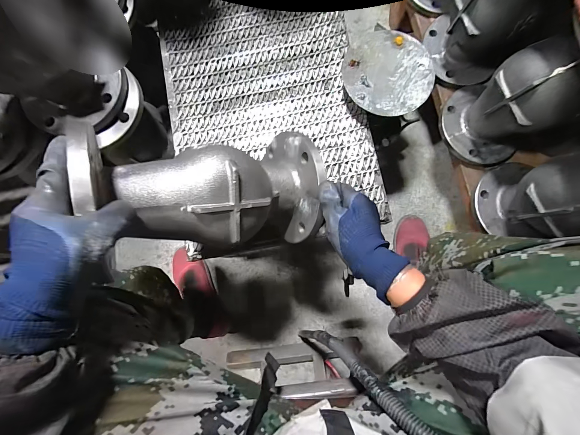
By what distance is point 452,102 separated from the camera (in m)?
0.562

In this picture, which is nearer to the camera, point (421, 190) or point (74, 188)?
point (74, 188)

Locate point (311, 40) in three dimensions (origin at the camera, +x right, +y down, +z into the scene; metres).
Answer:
(0.045, -0.363, 0.549)

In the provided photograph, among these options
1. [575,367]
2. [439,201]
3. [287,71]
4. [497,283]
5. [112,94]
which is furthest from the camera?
[439,201]

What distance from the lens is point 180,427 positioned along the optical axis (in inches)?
11.20

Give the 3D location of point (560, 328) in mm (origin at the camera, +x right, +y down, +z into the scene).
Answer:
(227, 93, 224)

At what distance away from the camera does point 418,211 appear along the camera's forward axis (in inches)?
27.59

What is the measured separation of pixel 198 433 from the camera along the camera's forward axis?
0.952 feet

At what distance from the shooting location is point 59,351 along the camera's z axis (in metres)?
0.211

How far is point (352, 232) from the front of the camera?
0.980ft

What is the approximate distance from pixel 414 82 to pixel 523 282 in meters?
0.377

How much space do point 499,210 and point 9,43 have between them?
0.805 m

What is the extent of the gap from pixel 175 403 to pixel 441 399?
11.64 inches

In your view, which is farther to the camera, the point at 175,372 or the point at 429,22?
the point at 429,22

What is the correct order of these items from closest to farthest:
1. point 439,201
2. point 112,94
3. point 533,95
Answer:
point 533,95
point 112,94
point 439,201

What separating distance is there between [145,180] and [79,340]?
0.164 m

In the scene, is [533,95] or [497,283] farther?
[533,95]

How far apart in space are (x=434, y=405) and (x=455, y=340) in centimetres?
12.4

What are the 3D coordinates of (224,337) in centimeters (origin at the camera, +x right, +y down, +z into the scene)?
(-16.6, 30.6, 67.8)

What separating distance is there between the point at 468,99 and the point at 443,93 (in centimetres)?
5.1

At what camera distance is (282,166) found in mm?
402

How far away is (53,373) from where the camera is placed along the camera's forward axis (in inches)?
7.83

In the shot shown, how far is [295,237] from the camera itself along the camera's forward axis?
1.374 feet
